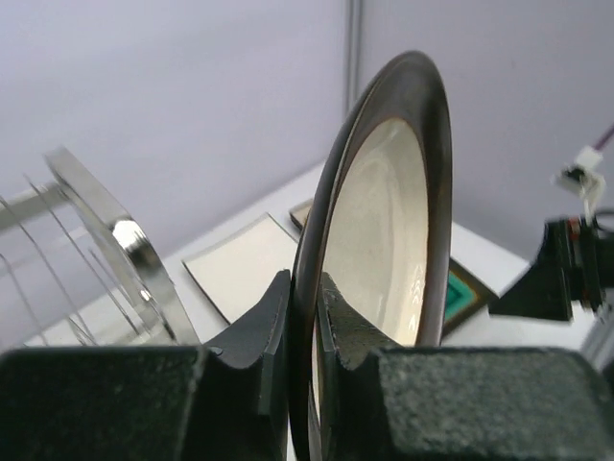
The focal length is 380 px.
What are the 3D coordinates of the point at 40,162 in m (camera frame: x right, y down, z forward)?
(-0.410, -0.112, 0.569)

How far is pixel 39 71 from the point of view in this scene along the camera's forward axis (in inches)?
20.25

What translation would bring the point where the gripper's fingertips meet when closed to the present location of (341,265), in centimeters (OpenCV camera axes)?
(1.7, -0.4, 2.6)

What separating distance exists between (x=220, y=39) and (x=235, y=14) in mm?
51

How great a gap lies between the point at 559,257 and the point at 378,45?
66.9 centimetres

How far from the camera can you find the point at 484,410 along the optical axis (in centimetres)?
3.0

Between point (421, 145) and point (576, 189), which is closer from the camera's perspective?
point (421, 145)

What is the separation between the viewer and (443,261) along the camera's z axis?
0.272m

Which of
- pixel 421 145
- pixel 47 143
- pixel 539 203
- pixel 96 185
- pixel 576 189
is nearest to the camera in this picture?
pixel 421 145

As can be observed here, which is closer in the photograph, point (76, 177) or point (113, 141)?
point (76, 177)

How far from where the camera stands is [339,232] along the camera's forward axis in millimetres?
172

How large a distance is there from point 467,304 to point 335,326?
666 mm

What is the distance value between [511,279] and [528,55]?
0.413m

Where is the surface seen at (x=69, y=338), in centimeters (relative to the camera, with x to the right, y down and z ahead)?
(-43.6, 18.6, 67.8)

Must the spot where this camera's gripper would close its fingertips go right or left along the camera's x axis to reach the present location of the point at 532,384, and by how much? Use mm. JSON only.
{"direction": "right", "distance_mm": 21}

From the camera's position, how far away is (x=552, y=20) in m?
0.593

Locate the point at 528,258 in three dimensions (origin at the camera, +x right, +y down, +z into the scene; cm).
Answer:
(48.0, 4.9, 81.9)

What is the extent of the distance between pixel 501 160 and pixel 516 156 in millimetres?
33

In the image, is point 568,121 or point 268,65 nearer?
point 568,121

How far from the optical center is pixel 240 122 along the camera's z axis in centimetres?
78.8

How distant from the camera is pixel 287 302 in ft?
0.357

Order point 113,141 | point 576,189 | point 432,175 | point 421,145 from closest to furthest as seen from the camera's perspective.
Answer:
point 421,145
point 432,175
point 576,189
point 113,141

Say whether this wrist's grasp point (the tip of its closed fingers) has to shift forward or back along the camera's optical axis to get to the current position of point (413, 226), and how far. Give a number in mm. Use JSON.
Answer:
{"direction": "forward", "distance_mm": 97}

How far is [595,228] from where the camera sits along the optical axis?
0.361 meters

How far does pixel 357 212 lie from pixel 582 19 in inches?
24.71

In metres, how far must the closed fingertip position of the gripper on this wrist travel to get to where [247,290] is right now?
0.582

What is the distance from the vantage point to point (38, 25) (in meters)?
0.490
